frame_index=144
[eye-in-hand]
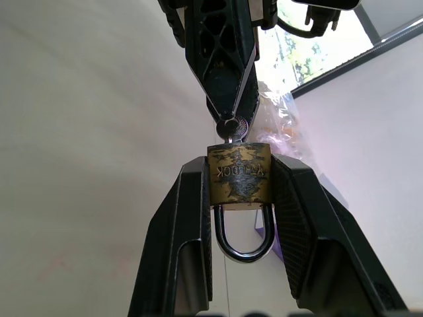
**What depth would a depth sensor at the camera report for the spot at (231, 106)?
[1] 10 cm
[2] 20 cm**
1

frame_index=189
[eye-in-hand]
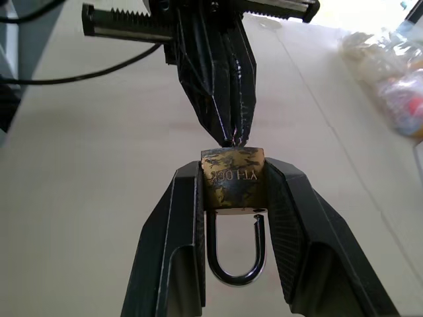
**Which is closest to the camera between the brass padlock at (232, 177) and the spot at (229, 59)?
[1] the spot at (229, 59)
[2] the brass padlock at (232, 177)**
2

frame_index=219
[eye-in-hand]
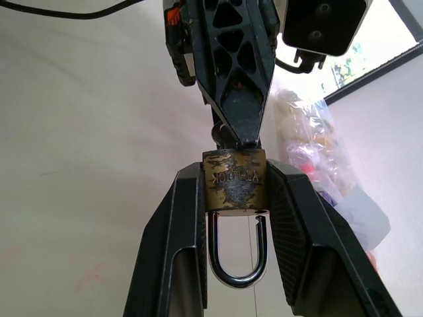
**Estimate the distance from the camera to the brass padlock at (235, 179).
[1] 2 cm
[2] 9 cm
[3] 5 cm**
2

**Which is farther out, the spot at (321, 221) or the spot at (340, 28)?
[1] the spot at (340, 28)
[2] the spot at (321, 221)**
1

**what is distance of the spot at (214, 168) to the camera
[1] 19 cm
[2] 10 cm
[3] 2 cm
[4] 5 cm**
2

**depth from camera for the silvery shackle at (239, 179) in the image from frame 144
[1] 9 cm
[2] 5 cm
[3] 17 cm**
1

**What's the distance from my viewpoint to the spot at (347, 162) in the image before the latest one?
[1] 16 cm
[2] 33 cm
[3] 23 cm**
2

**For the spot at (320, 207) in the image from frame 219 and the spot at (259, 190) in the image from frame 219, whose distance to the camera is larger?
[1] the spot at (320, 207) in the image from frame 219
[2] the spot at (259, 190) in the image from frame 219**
2

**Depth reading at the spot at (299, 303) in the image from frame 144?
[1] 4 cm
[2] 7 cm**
2

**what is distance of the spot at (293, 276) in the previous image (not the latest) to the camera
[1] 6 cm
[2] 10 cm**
1

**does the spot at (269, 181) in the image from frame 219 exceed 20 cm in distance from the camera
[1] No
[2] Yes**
1

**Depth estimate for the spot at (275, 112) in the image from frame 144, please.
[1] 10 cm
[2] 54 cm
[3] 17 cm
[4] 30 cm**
2

